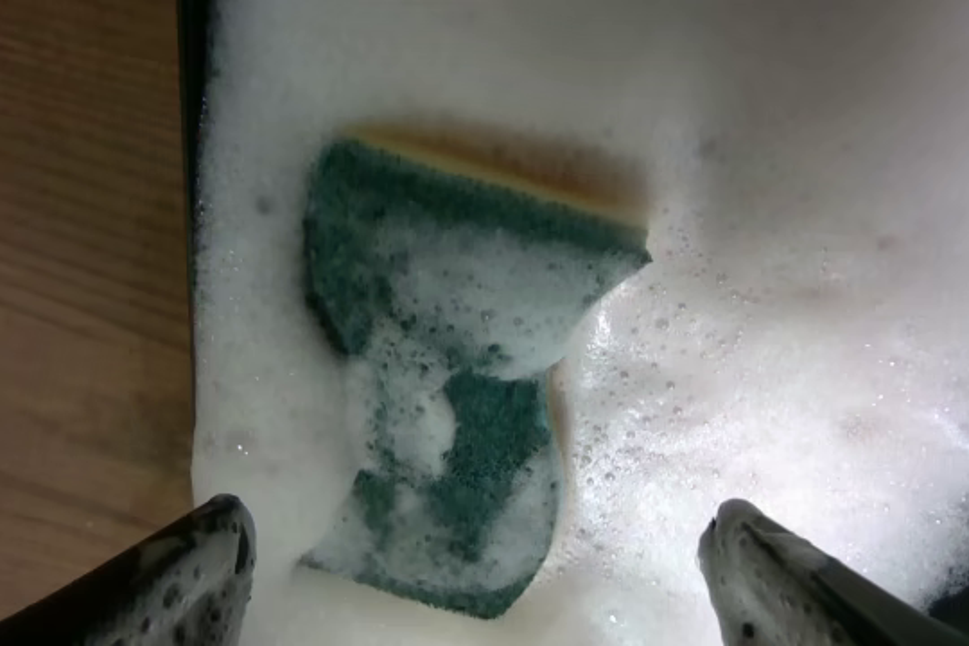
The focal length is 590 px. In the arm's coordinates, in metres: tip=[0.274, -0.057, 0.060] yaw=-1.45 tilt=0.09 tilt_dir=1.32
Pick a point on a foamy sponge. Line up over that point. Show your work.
Foamy sponge: pixel (463, 257)
Spot straight below the gripper: (497, 342)
Offset right in the image ≈ -0.009 m
Offset up in the image ≈ 0.026 m
Image right, in the arm's axes = (cos(yaw), sin(yaw)) = (cos(-1.45), sin(-1.45)) = (0.121, -0.993)
Image up, in the arm's axes = (-sin(yaw), cos(yaw)) = (0.993, 0.121)
Move = offset right · image right + offset up · image up = -0.009 · (0.121, -0.993) + 0.026 · (0.993, 0.121) = (0.025, 0.012) m
Goal = tip + move = (0.274, -0.057) + (0.025, 0.012) = (0.299, -0.045) m
Distance to move = √(0.025² + 0.012²) = 0.028 m
Lined up already (within 0.02 m)? 0.028 ≥ 0.02, so no
